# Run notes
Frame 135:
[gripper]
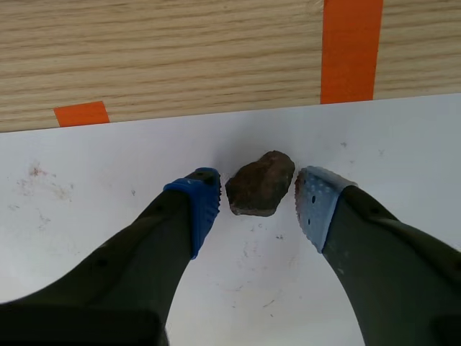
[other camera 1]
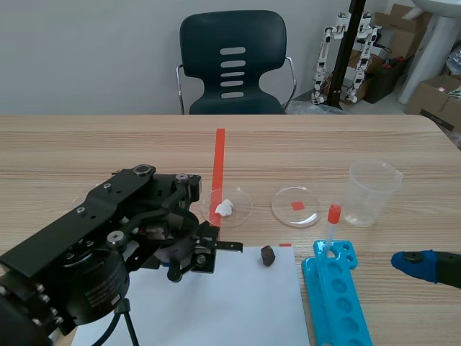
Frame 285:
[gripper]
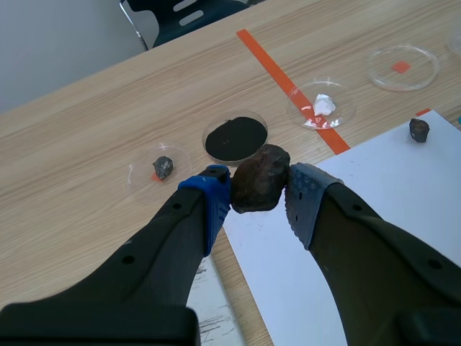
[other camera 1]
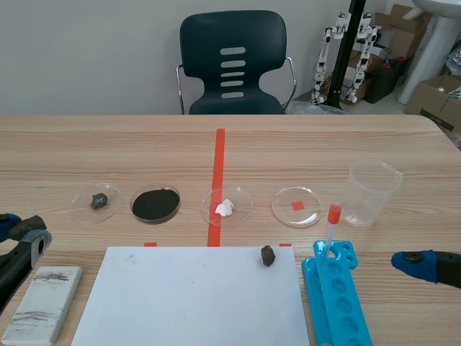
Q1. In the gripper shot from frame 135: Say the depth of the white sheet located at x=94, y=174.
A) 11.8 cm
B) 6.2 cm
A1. A)

